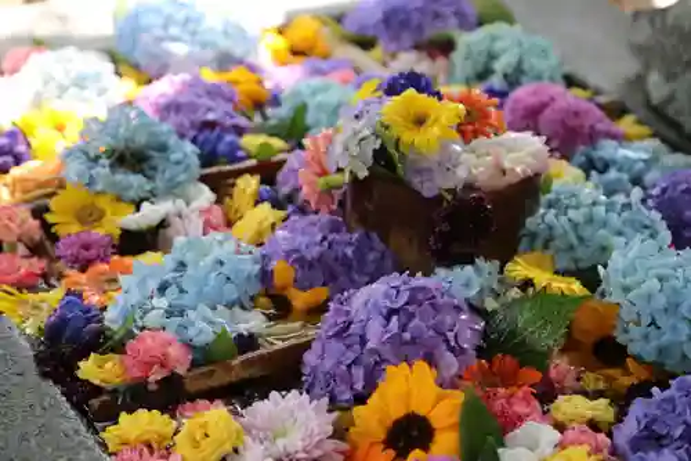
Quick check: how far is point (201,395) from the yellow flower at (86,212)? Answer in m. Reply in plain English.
0.29m
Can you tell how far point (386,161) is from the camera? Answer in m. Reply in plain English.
1.47m.
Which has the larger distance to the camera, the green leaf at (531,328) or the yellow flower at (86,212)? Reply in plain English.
It would be the yellow flower.
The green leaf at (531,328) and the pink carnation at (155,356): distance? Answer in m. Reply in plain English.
Approximately 0.30m.
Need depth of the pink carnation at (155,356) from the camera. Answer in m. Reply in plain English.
About 1.39m.
